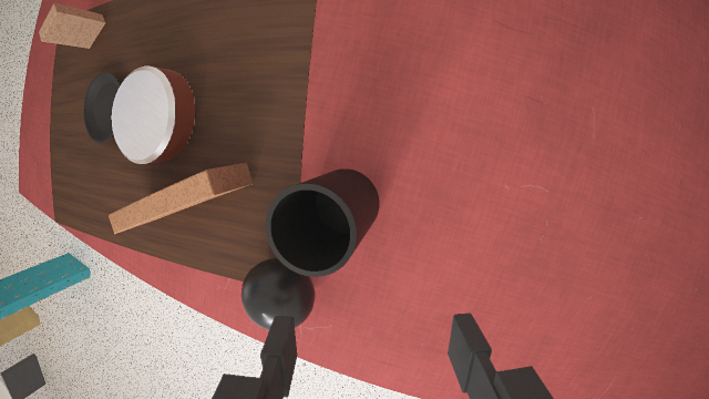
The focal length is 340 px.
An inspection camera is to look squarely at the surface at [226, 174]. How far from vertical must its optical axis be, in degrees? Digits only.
90

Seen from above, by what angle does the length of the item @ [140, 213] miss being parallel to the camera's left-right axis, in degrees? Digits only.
18

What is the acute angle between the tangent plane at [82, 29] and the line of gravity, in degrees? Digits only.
0

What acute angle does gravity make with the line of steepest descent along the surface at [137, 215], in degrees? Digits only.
90

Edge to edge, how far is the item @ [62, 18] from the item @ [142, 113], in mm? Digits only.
114

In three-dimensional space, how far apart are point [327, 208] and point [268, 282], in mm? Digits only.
69

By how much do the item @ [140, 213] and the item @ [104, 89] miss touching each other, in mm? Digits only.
80

